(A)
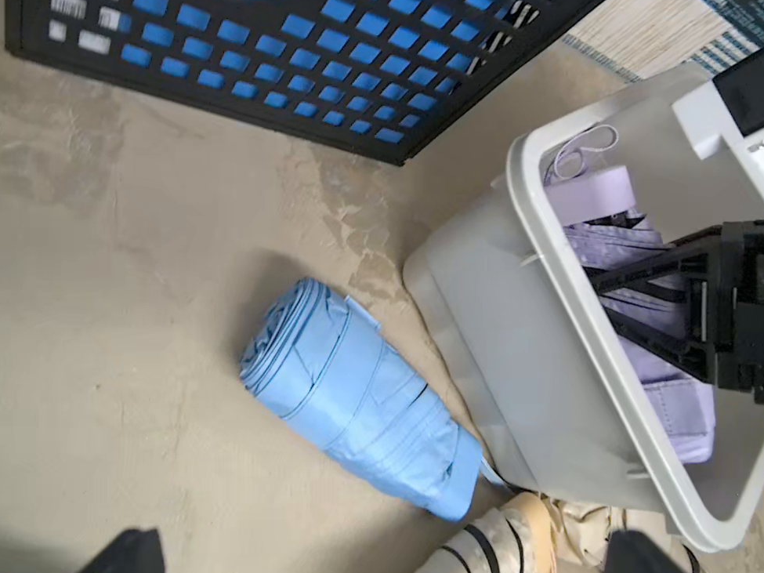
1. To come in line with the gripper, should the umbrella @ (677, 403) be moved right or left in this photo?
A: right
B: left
B
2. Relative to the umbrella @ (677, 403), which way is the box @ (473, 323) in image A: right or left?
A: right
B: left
B
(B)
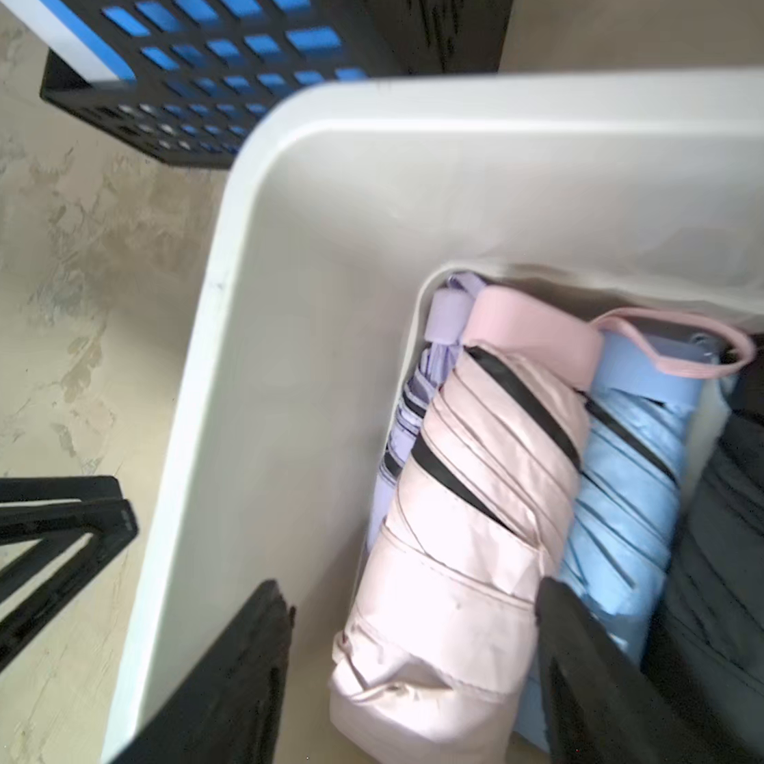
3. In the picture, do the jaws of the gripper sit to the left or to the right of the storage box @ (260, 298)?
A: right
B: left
A
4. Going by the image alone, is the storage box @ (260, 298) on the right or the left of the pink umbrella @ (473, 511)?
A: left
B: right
A
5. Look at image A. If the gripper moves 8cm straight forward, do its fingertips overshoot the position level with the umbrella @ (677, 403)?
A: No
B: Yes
A
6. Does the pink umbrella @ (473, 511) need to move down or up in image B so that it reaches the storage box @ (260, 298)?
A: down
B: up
B
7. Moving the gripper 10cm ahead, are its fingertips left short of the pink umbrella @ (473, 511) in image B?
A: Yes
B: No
B
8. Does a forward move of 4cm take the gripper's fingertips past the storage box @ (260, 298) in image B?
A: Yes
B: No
B
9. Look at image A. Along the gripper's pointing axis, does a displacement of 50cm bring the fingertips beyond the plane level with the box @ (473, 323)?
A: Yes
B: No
A
